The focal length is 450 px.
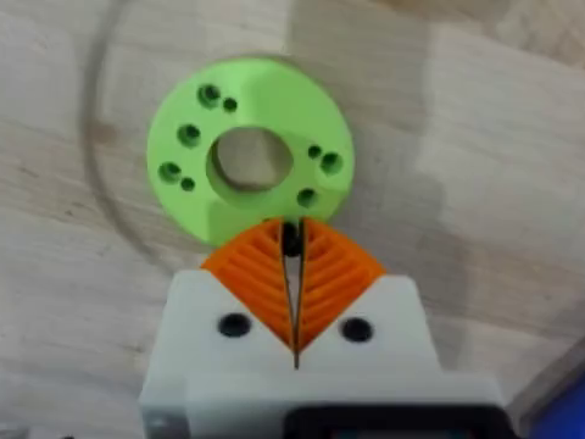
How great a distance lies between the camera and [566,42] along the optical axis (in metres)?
0.193

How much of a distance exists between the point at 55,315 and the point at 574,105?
28.4cm

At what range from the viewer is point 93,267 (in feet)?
0.766

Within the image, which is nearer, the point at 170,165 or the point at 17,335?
the point at 170,165

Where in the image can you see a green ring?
(249, 155)

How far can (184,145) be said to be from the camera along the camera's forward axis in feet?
0.619

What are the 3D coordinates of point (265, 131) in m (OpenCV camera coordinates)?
(-0.013, -0.040, 0.203)

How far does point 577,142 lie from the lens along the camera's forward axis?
0.212 m

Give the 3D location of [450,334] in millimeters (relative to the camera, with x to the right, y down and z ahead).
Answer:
(91, 67, 261)

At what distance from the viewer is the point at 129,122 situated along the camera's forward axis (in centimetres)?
20.1

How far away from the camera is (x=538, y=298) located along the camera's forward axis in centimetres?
25.1

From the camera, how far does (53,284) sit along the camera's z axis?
23.7 cm

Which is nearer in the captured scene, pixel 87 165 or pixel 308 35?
pixel 308 35

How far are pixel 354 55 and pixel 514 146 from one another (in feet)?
0.292

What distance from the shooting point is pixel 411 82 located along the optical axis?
198mm

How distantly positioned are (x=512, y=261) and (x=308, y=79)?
148mm

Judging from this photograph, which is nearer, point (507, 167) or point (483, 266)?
point (507, 167)

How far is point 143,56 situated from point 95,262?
4.31 inches
